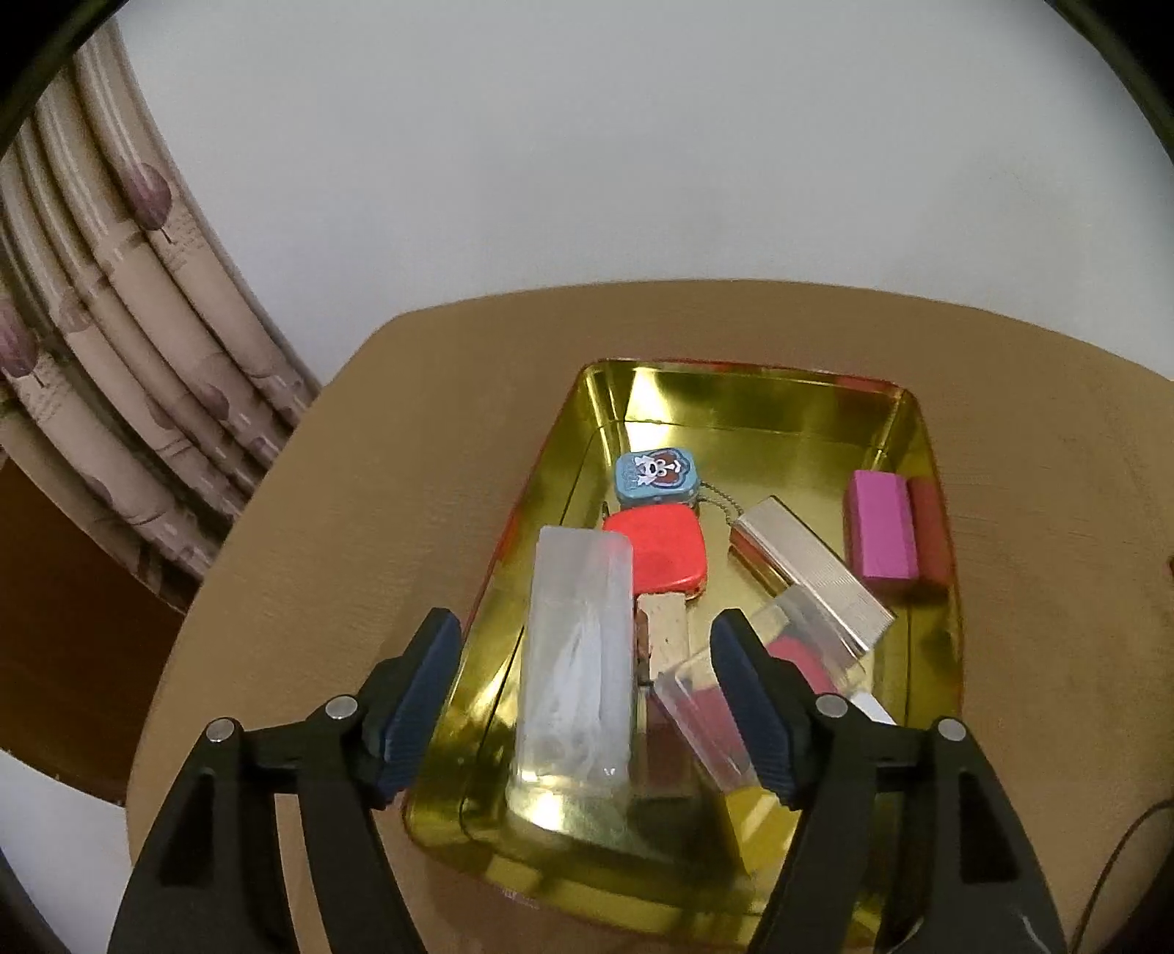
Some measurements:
Straight-line distance, the pink block at [878, 518] to the small blue tin at [662, 475]: 4.2 inches.
To fit around the small blue tin at [662, 475], the fingers should spread 1.6 inches.
For the gold tin tray at [687, 869] versus the small blue tin at [662, 475], the deeper object is the small blue tin.
The depth at the pink block at [878, 518] is 6.8 inches.
